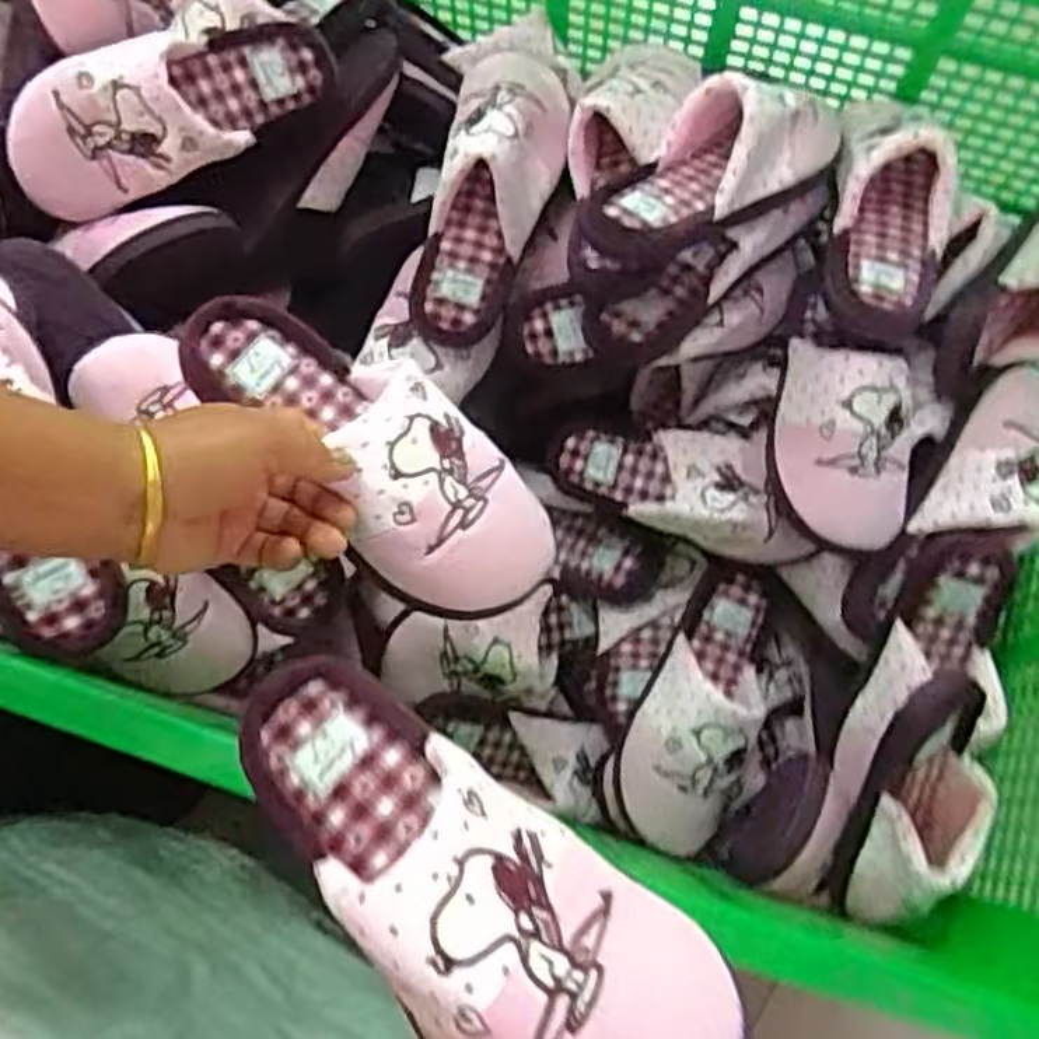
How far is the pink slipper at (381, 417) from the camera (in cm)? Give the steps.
Edges: (221, 297), (524, 600)
True size parallel to the image plane ≈ 24.1 cm
Size in the image = √((524 - 221)² + (600 - 297)²) = 429 px
Focal length ≈ 920 px
Distance from the camera = focal length × true size / size in the image = 920 × 24.1 / 429 = 51.7 cm
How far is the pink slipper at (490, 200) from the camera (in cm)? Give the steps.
Edges: (525, 52), (455, 349)
True size parallel to the image plane ≈ 24.5 cm
Size in the image = √((525 - 455)² + (349 - 52)²) = 305 px
Distance from the camera = focal length × true size / size in the image = 920 × 24.5 / 305 = 73.9 cm
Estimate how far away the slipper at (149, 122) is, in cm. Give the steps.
Edges: (12, 174), (316, 33)
True size parallel to the image plane ≈ 24.6 cm
Size in the image = √((316 - 12)² + (174 - 33)²) = 335 px
Distance from the camera = focal length × true size / size in the image = 920 × 24.6 / 335 = 67.6 cm
